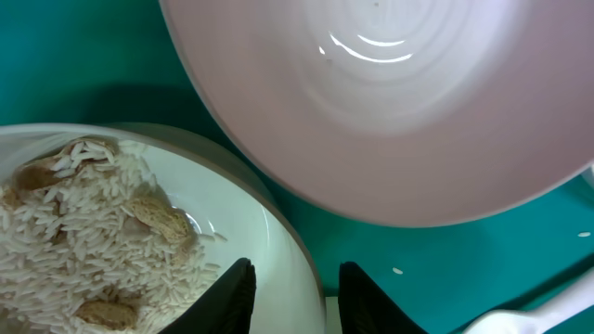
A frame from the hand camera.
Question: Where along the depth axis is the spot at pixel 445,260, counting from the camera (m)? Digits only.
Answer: 0.15

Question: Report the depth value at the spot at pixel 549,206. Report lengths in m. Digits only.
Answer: 0.14

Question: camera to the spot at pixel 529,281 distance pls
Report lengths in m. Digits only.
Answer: 0.16

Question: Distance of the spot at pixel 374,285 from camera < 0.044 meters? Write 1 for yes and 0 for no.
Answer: 0

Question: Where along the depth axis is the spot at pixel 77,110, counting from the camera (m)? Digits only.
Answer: 0.10

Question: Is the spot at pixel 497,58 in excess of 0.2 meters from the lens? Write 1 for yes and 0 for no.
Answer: 0

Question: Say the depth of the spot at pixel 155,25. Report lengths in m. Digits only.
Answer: 0.10

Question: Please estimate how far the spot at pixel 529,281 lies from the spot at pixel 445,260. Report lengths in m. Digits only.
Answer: 0.06

